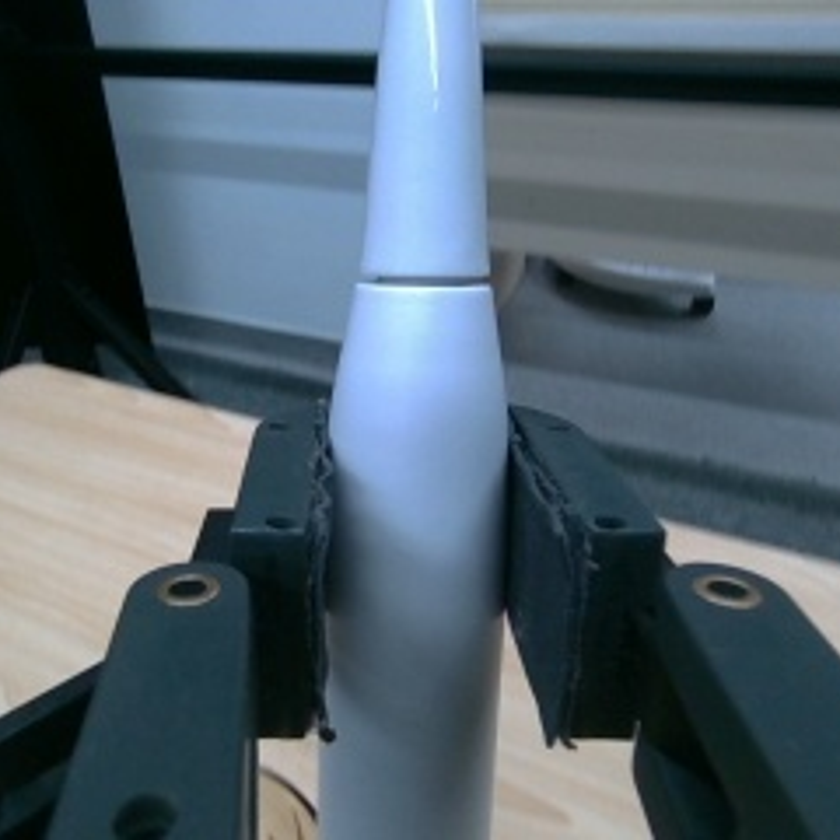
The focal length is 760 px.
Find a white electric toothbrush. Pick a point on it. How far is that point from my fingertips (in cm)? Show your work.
Where the fingertips would meet: pixel (405, 464), depth ≈ 11.2 cm
White electric toothbrush: pixel (418, 488), depth ≈ 9.0 cm
Forward = object depth − fingertip depth = 9.0 − 11.2 = -2.2 cm
Right of the fingertips ≈ 0.0 cm
Down from the fingertips ≈ 0.2 cm
Straight-line distance = √(forward² + right² + down²) = √((-2.2)² + 0.0² + 0.2²) = 2.2 cm
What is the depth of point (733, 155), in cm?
117.6
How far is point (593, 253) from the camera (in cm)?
135.6
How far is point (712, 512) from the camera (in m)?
1.29
